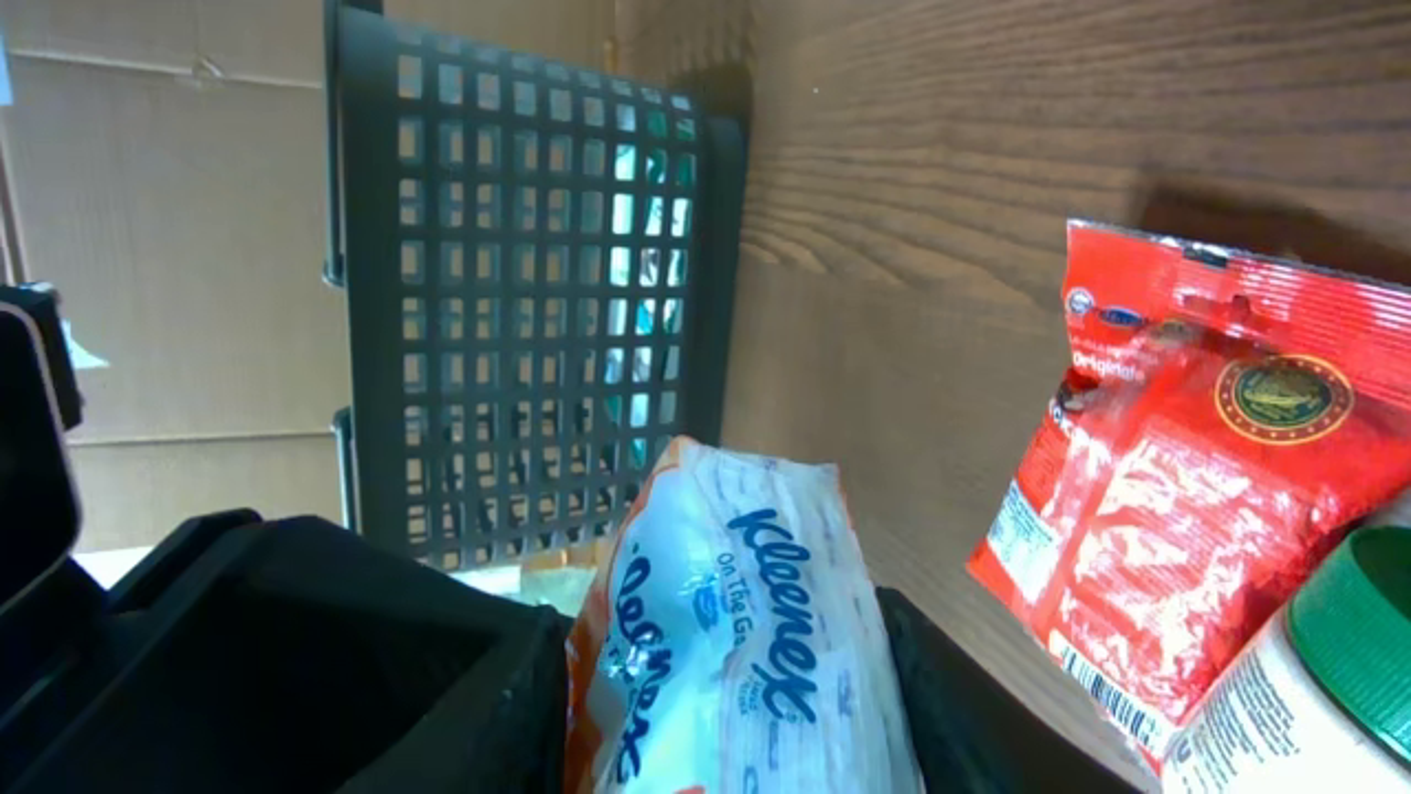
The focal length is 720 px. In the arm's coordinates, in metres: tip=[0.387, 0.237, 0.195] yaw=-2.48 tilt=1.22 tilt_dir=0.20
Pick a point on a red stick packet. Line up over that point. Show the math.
Red stick packet: pixel (1222, 442)
Where the gripper would land: (1364, 562)
Offset right in the image ≈ -0.039 m
Offset up in the image ≈ 0.023 m
Image right, in the arm's axes = (cos(yaw), sin(yaw)) = (cos(-2.48), sin(-2.48)) = (-0.789, -0.614)
Image up, in the arm's axes = (-sin(yaw), cos(yaw)) = (0.614, -0.789)
Move = offset right × image right + offset up × image up = -0.039 × (-0.789, -0.614) + 0.023 × (0.614, -0.789) = (0.045, 0.006) m
New position = tip + move = (0.387, 0.237) + (0.045, 0.006) = (0.432, 0.243) m
Length of the move = √(0.045² + 0.006²) = 0.045 m
Already lined up (within 0.02 m)? 0.045 ≥ 0.02, so no
